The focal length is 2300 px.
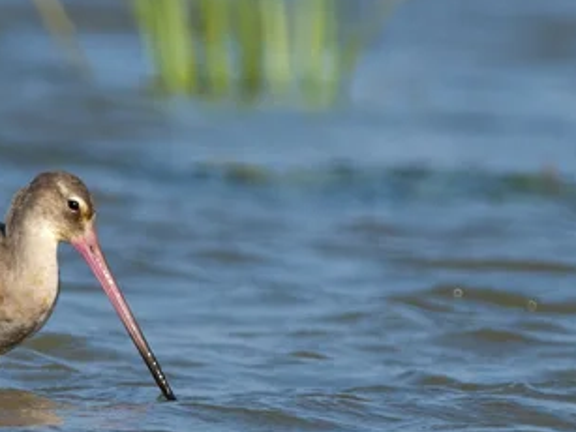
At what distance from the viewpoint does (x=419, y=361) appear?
7.44m

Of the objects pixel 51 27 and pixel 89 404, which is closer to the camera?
pixel 89 404

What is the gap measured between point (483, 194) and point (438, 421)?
338 cm

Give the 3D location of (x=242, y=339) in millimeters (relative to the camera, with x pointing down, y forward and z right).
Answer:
(412, 7701, -151)

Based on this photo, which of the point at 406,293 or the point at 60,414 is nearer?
the point at 60,414

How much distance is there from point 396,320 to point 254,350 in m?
0.65

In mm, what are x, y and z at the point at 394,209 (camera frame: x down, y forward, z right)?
(-28, 9640, 447)

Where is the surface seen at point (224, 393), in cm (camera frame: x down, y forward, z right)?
(53, 692, -19)

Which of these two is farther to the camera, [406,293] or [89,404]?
[406,293]

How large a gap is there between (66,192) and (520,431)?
1.46 metres

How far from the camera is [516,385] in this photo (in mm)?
7072

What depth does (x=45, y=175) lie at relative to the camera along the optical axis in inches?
260

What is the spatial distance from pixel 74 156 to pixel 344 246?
1858mm

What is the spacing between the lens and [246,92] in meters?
10.8

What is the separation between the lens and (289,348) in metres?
7.57

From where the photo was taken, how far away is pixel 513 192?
9.94m

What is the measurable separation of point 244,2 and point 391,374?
3.58 meters

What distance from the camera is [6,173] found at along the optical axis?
33.0 ft

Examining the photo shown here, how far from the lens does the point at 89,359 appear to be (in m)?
7.44

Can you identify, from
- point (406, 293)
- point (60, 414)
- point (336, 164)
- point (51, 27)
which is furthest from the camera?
point (51, 27)

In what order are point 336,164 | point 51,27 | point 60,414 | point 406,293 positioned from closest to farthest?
point 60,414 < point 406,293 < point 336,164 < point 51,27

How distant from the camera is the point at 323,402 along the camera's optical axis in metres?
6.75

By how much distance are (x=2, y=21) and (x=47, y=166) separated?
2856 millimetres
